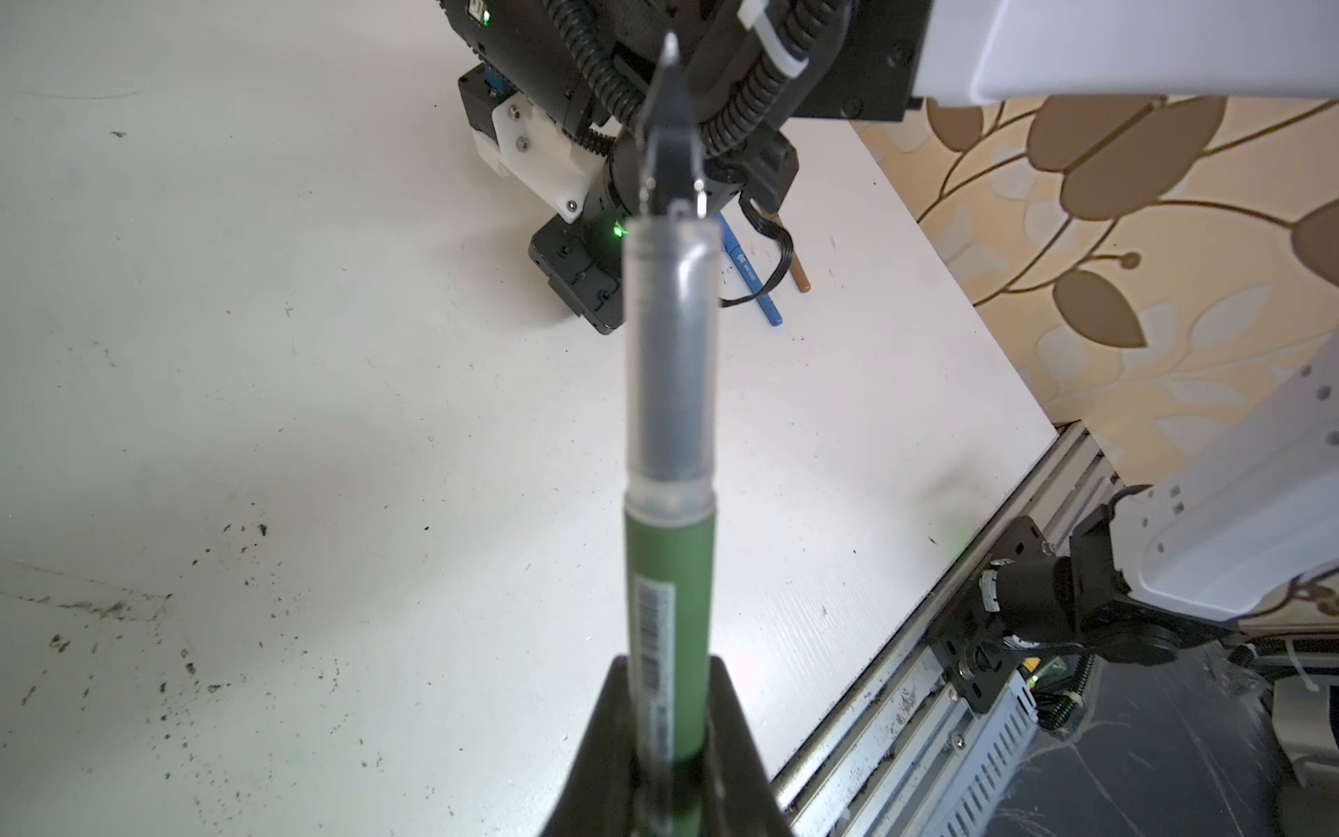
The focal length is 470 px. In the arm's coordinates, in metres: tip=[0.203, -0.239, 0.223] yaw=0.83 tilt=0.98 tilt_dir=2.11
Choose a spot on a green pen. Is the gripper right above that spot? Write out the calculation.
Green pen: at (667, 572)
Where the gripper would land: (519, 672)
Error right in the image ≈ -0.018 m (measured parallel to the ground, though from here the point appears right of the landing spot)
Error up in the image ≈ 0.014 m
Image right, in the arm's axes = (cos(yaw), sin(yaw)) = (cos(0.83), sin(0.83)) = (0.675, 0.738)
Image up, in the arm's axes = (-sin(yaw), cos(yaw)) = (-0.738, 0.675)
Move = error right · image right + error up · image up = -0.018 · (0.675, 0.738) + 0.014 · (-0.738, 0.675) = (-0.022, -0.004) m
Goal = tip + move = (0.203, -0.239) + (-0.022, -0.004) = (0.181, -0.243) m
Length of the move = √((-0.022)² + (-0.004)²) = 0.022 m
Lined up (within 0.02 m)? 0.022 ≥ 0.02, so no
